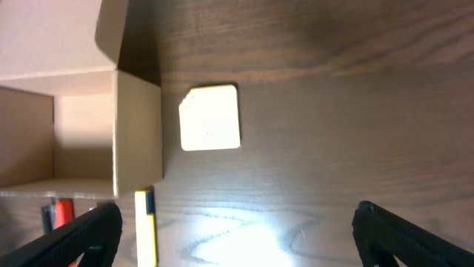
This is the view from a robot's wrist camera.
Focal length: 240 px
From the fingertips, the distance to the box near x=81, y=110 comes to three hundred sixty-six millimetres.
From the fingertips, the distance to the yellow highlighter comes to two hundred seventy-three millimetres.
